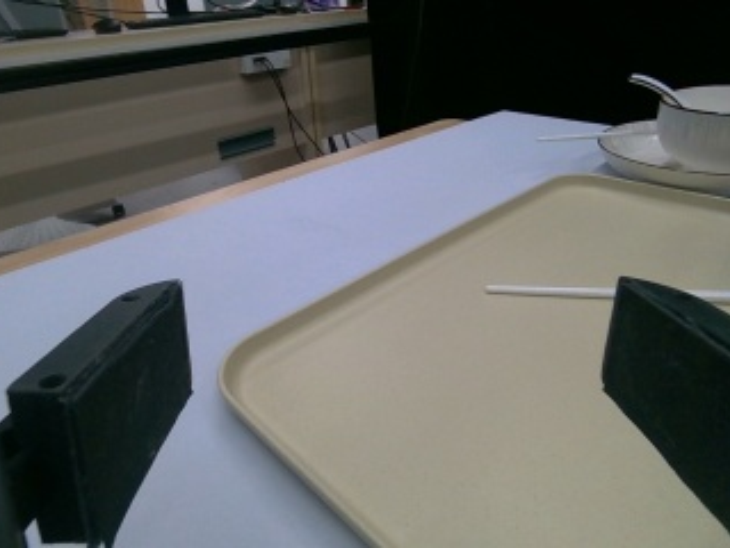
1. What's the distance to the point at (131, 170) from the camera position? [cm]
132.7 cm
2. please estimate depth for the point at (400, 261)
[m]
0.327 m
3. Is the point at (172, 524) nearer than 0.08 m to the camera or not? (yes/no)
no
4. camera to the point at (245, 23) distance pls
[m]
1.212 m
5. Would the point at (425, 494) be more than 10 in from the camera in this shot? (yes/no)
no
